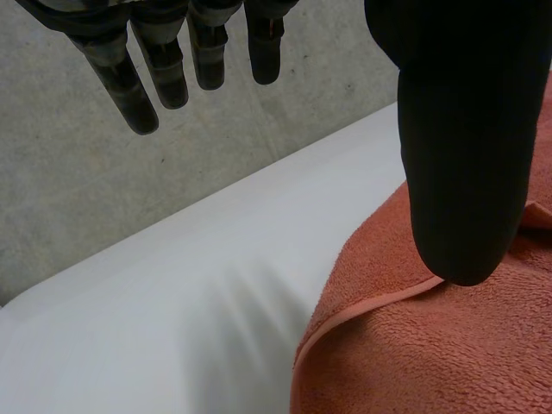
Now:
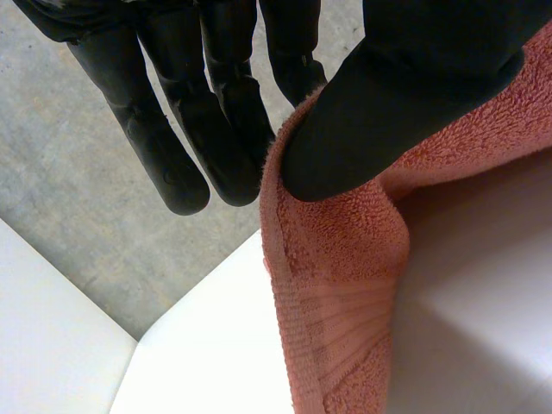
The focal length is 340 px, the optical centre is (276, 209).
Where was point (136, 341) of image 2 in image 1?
[1, 305]
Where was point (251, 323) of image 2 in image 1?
[128, 319]
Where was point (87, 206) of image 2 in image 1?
out of view
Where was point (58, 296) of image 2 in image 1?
out of view
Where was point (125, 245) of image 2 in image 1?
[12, 201]
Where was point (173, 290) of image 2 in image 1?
[58, 259]
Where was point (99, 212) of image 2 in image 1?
out of view
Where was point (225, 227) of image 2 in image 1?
[131, 208]
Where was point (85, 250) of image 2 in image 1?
out of view
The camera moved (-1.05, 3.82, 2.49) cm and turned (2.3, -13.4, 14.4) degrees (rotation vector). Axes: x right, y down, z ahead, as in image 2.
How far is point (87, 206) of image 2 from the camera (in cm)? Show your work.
Match in image 1: out of view, so can't triangulate
Depth ≈ 59.3 cm
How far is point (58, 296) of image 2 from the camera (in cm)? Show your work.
Match in image 1: out of view, so can't triangulate
Depth ≈ 54.2 cm
